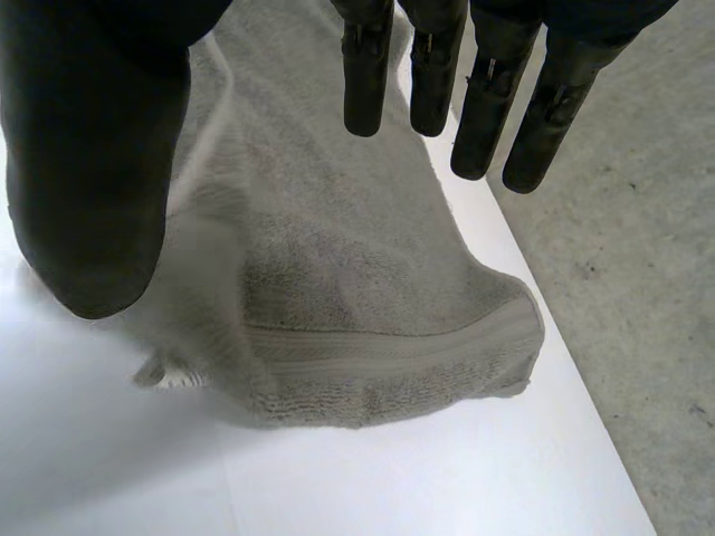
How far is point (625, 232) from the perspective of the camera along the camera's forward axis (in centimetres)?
57.1

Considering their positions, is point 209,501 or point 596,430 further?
point 596,430

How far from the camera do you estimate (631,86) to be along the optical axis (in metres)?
0.57

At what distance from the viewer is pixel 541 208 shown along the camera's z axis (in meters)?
0.65

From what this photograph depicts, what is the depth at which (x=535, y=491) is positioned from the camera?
1.259 feet

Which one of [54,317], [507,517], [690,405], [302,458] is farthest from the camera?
[690,405]

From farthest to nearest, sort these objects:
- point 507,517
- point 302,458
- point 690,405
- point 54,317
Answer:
point 690,405 → point 507,517 → point 302,458 → point 54,317

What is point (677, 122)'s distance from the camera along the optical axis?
53.6cm

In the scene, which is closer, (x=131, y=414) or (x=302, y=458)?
(x=131, y=414)

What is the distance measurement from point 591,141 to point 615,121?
0.118 feet

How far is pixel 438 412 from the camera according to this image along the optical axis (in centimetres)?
33.9

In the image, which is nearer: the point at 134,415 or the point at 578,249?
the point at 134,415

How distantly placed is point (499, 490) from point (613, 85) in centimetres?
53.5

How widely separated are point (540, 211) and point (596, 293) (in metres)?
0.14

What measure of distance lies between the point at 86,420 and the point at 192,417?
0.148 feet

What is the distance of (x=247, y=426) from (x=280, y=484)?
0.03m

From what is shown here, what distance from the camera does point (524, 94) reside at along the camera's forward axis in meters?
0.66

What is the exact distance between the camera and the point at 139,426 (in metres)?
0.19

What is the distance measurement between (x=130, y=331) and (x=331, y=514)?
0.14 m

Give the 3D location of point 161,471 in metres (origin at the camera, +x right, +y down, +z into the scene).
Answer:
(-0.083, 0.090, 0.188)

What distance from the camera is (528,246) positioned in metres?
0.66

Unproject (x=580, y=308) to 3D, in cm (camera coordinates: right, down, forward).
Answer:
(31.4, 6.1, 60.6)

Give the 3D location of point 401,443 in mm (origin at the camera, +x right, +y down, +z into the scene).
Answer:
(32, 120, 295)
